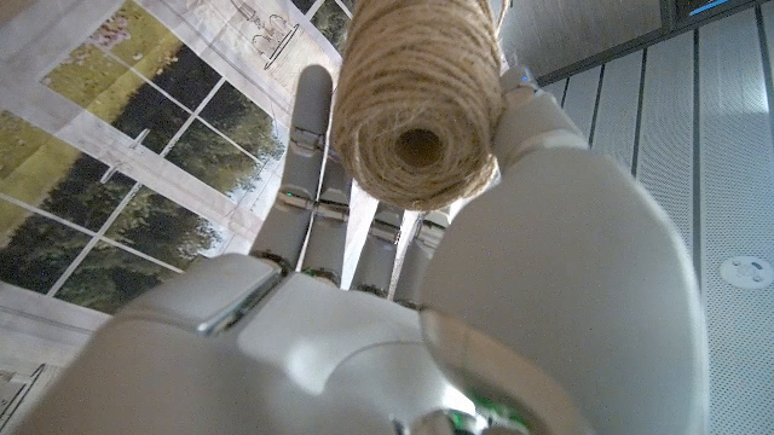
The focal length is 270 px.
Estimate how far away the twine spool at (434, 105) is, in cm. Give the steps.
Physical size: about 5.5 cm
Endpoints: (334, 105), (501, 105)
Apparent size = 501 - 334 = 167 px
Depth = focal length * physical size / apparent size = 270 * 5.5 / 167 = 8.9 cm
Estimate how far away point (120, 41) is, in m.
0.353
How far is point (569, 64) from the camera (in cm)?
185.6
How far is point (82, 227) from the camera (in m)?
0.332
